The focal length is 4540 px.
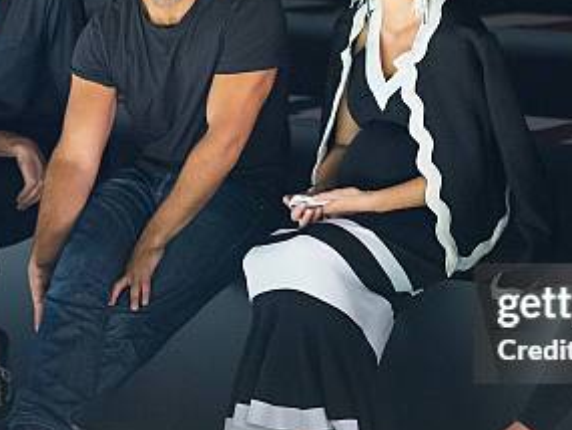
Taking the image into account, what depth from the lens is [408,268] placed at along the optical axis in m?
8.20

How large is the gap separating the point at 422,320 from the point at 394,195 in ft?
0.85

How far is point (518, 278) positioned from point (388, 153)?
360 millimetres

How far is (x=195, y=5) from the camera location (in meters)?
8.55

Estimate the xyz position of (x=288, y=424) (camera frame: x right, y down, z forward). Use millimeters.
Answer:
(4, 366, 7928)

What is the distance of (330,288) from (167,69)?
77cm

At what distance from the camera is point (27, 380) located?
27.1ft

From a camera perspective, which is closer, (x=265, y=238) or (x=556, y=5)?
(x=265, y=238)

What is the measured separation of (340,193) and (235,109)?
0.34 m

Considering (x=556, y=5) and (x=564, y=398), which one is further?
(x=556, y=5)

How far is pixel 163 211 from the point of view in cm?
840

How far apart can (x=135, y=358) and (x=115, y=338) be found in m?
0.06

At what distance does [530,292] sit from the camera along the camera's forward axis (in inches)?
320

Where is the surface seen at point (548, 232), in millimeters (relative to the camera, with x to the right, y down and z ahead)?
(475, 31, 8199)

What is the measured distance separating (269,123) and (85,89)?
358 millimetres

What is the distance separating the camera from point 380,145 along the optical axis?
27.4 ft

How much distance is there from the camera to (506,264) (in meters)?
8.25

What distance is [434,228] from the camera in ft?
27.1

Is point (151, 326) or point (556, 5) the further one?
point (556, 5)

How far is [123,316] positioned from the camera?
27.5ft

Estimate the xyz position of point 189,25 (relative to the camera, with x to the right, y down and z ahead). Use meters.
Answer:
(-0.18, -0.36, 8.53)
